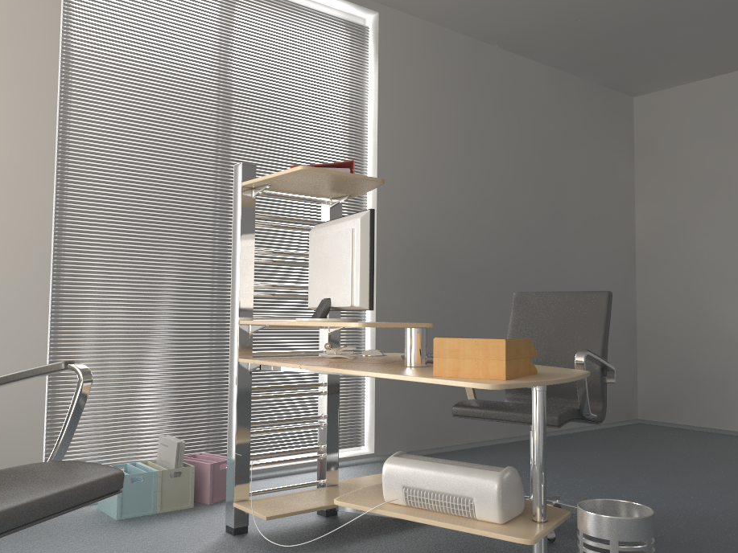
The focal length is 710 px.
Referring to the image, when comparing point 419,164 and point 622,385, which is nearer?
point 419,164

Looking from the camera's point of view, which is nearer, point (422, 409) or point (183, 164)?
point (183, 164)

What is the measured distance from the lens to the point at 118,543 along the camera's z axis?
2.82m

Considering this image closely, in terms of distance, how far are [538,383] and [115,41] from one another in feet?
9.32

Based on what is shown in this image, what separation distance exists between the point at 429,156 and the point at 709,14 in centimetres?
211

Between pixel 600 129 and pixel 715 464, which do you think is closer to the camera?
pixel 715 464

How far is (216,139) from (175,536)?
83.9 inches

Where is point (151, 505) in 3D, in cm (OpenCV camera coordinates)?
(-99, 104, 325)

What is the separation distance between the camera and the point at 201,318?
153 inches

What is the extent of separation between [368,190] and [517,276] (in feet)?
8.82

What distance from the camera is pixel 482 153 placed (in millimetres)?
5309

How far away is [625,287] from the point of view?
6.46 metres

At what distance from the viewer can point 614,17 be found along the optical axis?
492 centimetres

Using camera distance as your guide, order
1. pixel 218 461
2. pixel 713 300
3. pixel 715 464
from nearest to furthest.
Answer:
pixel 218 461 → pixel 715 464 → pixel 713 300

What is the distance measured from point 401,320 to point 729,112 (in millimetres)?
3480

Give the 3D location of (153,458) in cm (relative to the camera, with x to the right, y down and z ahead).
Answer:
(-112, 95, 369)

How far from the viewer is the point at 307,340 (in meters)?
4.34

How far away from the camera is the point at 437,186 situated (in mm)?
4993

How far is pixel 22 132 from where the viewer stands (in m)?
3.28

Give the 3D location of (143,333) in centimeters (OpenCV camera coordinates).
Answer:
(-117, 29, 368)

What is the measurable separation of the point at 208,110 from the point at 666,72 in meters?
4.03

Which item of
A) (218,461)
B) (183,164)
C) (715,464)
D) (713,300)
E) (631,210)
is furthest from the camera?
(631,210)

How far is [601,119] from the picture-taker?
6326mm
